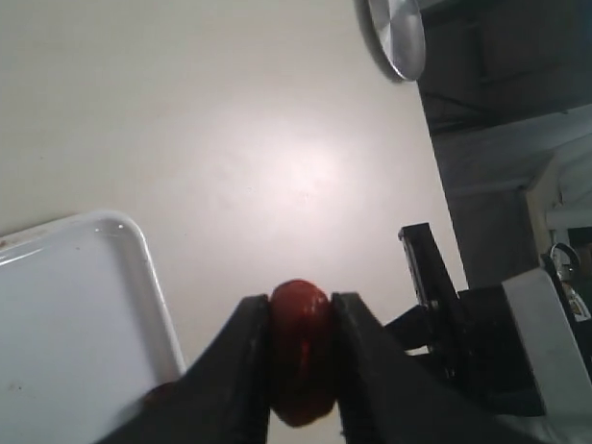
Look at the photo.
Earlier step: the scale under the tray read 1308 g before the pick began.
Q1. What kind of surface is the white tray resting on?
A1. A pale tabletop

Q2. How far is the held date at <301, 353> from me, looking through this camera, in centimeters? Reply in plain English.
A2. 10.4 cm, roughly.

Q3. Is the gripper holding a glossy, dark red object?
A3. Yes, it is.

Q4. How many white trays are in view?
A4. One white tray

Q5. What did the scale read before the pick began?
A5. The scale read 1308 g before the pick began.

